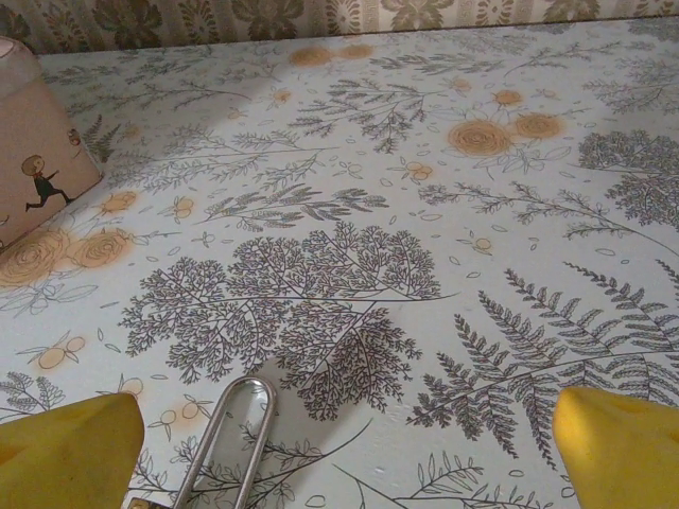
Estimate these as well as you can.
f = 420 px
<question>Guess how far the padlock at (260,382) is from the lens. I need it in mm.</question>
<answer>174mm</answer>
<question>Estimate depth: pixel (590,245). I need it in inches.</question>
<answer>8.2in</answer>
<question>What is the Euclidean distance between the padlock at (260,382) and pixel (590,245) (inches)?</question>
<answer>6.9in</answer>
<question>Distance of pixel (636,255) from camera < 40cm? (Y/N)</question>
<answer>Y</answer>
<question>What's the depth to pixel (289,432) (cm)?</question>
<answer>16.2cm</answer>
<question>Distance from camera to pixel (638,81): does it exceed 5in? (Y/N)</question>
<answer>Y</answer>
